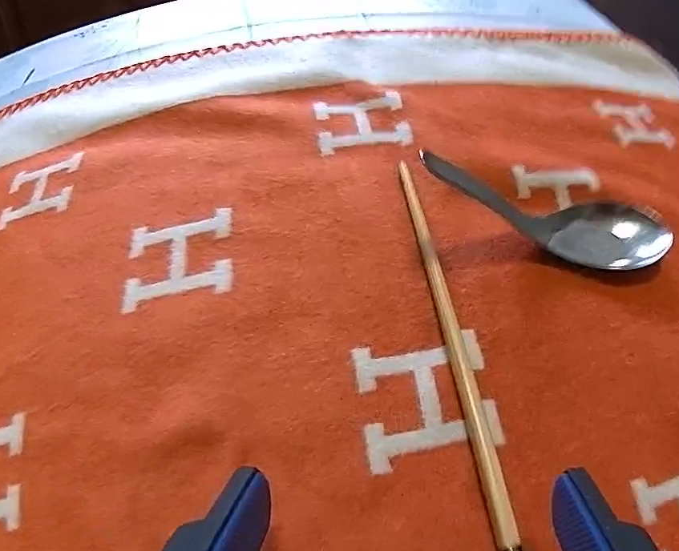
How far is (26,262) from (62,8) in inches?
31.59

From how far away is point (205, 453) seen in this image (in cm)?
15.1

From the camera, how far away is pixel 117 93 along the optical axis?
279 millimetres

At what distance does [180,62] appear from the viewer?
0.297m

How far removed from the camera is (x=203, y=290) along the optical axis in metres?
0.189

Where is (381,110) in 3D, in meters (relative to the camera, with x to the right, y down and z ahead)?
(0.021, -0.089, 0.255)

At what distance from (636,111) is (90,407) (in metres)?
0.347

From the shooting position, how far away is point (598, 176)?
0.229 m

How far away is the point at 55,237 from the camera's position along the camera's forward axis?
0.211 metres

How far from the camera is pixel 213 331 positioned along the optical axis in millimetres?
178

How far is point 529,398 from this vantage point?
15.9 cm

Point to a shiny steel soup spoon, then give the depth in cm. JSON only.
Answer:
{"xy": [576, 225], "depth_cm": 20.4}

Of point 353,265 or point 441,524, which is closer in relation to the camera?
point 441,524

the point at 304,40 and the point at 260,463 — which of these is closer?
the point at 260,463

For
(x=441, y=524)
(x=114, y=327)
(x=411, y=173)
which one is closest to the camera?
(x=441, y=524)

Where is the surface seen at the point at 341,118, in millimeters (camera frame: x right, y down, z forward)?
(-1, -83, 251)

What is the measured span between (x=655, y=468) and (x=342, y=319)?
12.9 centimetres

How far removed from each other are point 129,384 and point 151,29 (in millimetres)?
317

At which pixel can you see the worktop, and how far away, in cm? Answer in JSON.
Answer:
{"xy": [103, 41], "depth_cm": 34.9}
